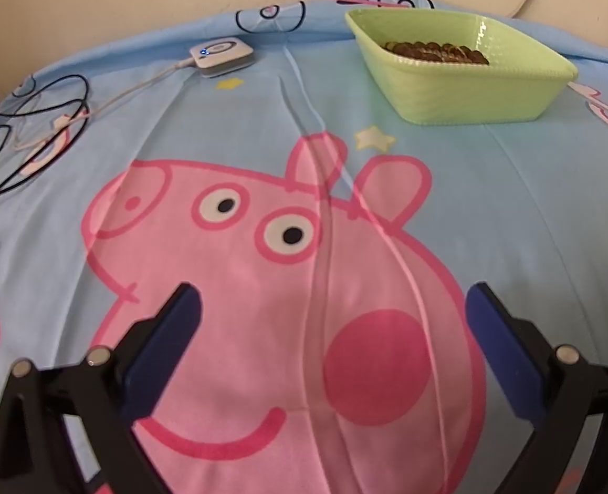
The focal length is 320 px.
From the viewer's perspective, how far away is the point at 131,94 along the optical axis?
0.280 metres

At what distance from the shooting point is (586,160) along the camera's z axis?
170 millimetres

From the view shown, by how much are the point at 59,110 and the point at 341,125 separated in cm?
35.7

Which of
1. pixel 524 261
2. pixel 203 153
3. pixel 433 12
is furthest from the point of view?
pixel 433 12

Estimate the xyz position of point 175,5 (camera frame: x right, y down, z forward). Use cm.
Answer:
(-17.2, -29.3, 30.2)

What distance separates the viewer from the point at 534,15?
272mm

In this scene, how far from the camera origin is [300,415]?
112 millimetres

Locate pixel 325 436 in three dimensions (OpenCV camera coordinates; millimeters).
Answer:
(6, 71, 106)

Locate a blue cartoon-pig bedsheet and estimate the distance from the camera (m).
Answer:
(233, 120), 0.225 m

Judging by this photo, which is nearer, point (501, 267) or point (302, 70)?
point (501, 267)

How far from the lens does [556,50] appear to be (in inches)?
10.74

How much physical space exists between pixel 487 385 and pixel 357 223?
0.324 ft

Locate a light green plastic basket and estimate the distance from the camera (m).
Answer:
(479, 99), 0.177 m

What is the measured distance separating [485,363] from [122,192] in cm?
22.6

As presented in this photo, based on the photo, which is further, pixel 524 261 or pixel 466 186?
pixel 466 186

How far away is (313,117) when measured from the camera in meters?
0.218

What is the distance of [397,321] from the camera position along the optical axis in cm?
12.9

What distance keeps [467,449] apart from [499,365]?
1.79 inches

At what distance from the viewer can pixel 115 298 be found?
5.79 inches
